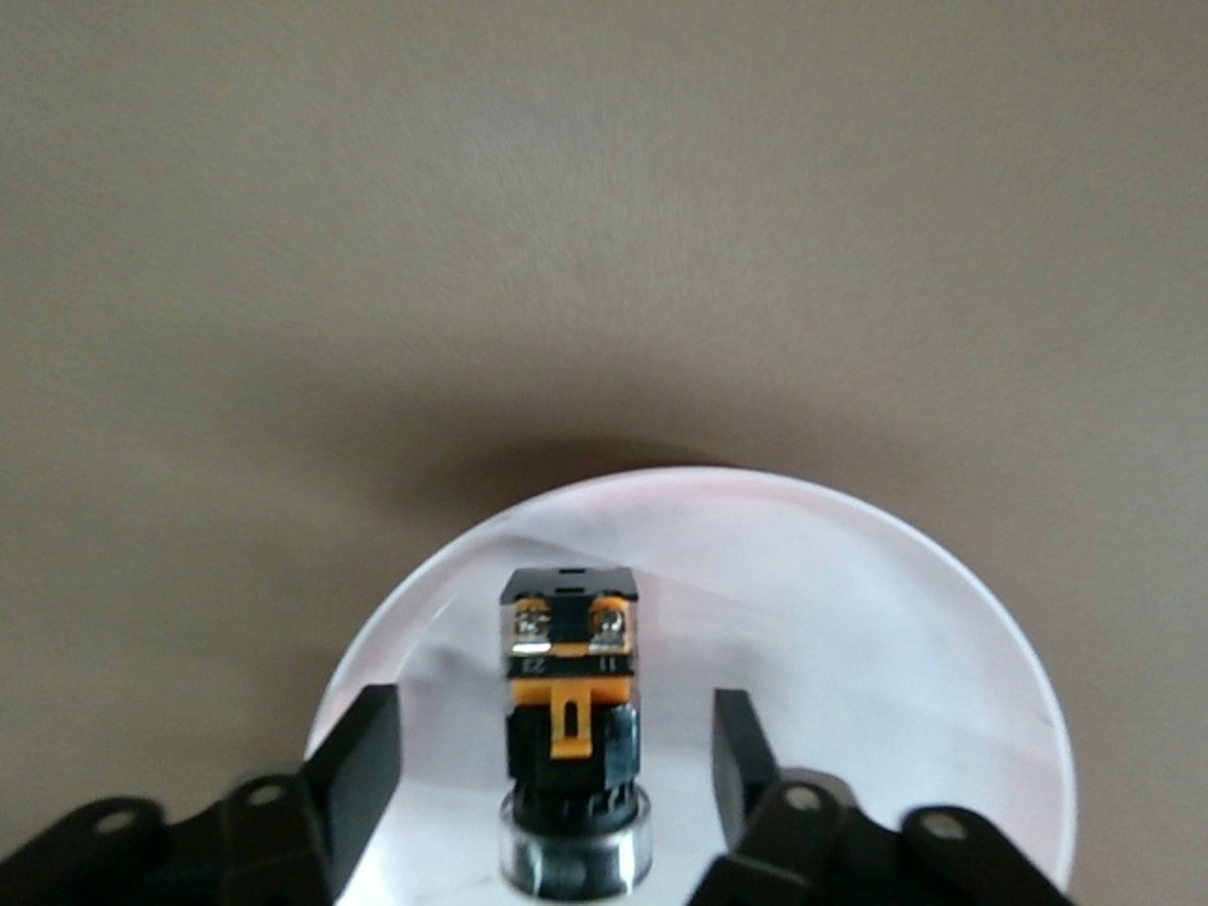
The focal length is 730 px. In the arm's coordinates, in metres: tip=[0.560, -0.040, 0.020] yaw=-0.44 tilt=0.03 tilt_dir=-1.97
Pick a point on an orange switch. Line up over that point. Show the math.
Orange switch: at (569, 727)
Going straight down, the gripper lands at: (560, 721)
Gap right in the image ≈ 0.001 m
Gap up in the image ≈ 0.004 m
Image right, in the arm's axes = (cos(yaw), sin(yaw)) = (cos(-0.44), sin(-0.44)) = (0.905, -0.426)
Image up, in the arm's axes = (-sin(yaw), cos(yaw)) = (0.426, 0.905)
Move = gap right × image right + gap up × image up = 0.001 × (0.905, -0.426) + 0.004 × (0.426, 0.905) = (0.003, 0.003) m
New position = tip + move = (0.560, -0.040) + (0.003, 0.003) = (0.563, -0.037) m
Length of the move = √(0.003² + 0.003²) = 0.004 m
Lined up already (within 0.02 m)? 0.004 < 0.02, so yes
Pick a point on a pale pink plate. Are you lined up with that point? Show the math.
Pale pink plate: at (869, 640)
Going straight down, the gripper lands at: (560, 721)
Gap right in the image ≈ 0.076 m
Gap up in the image ≈ 0.009 m
Image right, in the arm's axes = (cos(yaw), sin(yaw)) = (cos(-0.44), sin(-0.44)) = (0.905, -0.426)
Image up, in the arm's axes = (-sin(yaw), cos(yaw)) = (0.426, 0.905)
Move = gap right × image right + gap up × image up = 0.076 × (0.905, -0.426) + 0.009 × (0.426, 0.905) = (0.073, -0.024) m
New position = tip + move = (0.560, -0.040) + (0.073, -0.024) = (0.633, -0.064) m
Length of the move = √(0.073² + (-0.024)²) = 0.077 m
Lined up (within 0.02 m)? 0.077 ≥ 0.02, so no
